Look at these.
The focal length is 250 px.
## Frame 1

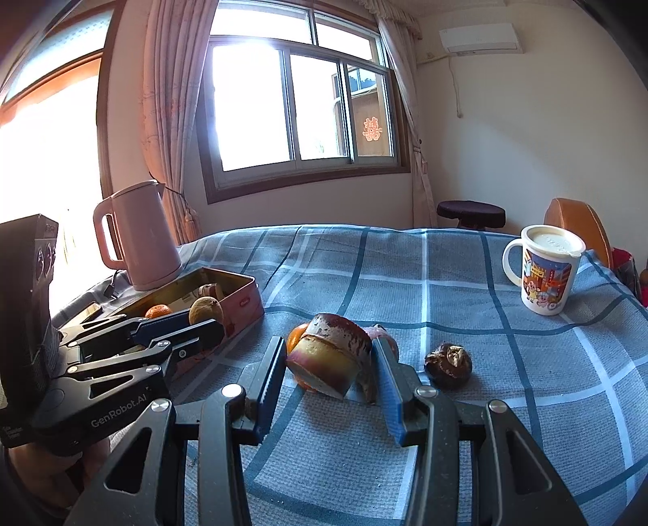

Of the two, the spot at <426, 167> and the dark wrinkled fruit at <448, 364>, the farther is the spot at <426, 167>.
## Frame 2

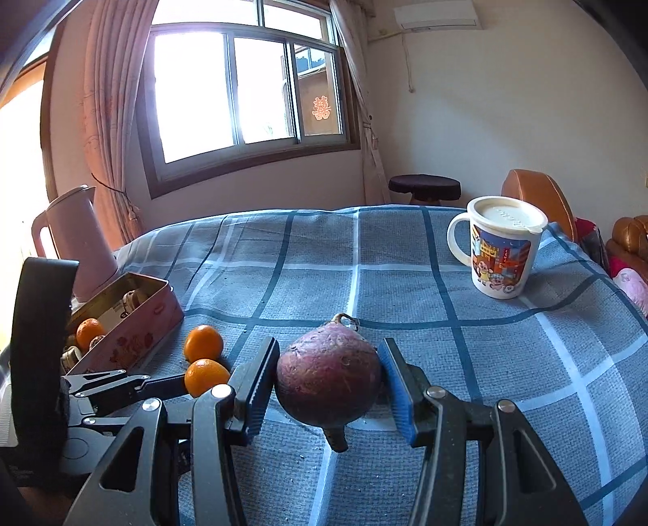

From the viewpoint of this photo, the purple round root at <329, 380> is 3.4 inches away.
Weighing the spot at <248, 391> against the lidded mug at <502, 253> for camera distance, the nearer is the spot at <248, 391>.
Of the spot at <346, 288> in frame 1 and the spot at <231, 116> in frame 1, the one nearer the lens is the spot at <346, 288> in frame 1.
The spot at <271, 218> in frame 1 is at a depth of 55.6 inches.
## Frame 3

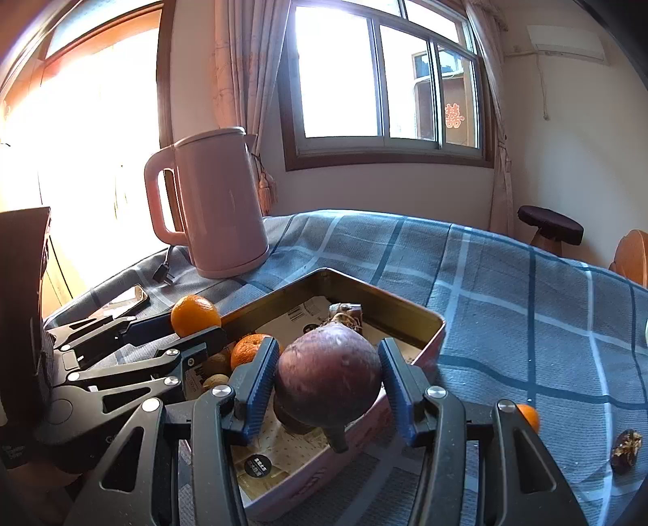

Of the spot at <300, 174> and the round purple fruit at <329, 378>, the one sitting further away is the spot at <300, 174>.
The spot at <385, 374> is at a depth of 3.9 inches.
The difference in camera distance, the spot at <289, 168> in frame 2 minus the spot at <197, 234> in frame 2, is 46.8 inches.
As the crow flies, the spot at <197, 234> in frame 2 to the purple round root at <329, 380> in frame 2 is 16.4 inches.
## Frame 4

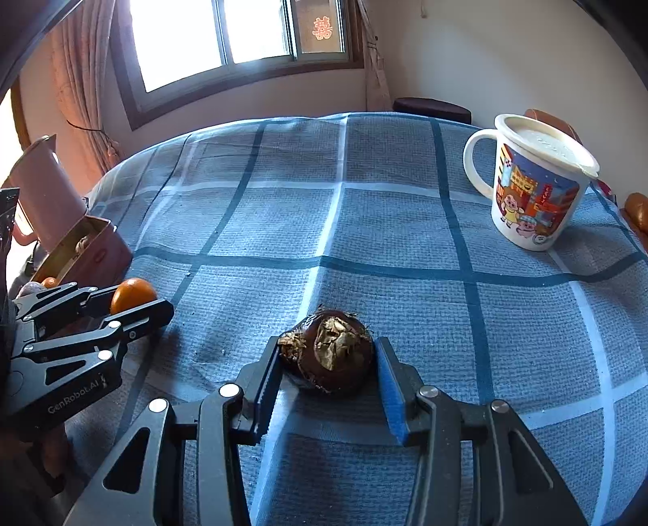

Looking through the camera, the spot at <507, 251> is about 6.5 inches away.
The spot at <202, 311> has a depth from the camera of 6.0 inches.
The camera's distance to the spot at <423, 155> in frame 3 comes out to 52.8 inches.
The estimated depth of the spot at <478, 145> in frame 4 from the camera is 7.4 inches.
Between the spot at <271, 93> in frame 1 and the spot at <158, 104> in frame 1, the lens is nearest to the spot at <158, 104> in frame 1.
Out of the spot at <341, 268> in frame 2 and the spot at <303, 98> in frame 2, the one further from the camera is the spot at <303, 98> in frame 2.
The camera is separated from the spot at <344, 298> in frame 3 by 10.5 inches.
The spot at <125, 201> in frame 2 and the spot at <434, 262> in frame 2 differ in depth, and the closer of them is the spot at <434, 262> in frame 2.
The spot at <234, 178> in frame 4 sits 9.8 inches from the camera.
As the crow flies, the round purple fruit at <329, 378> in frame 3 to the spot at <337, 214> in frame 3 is 14.3 inches.
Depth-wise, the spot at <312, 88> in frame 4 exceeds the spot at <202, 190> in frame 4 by 43.4 inches.
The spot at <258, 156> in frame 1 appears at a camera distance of 52.8 inches.
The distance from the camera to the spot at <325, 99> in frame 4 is 58.6 inches.
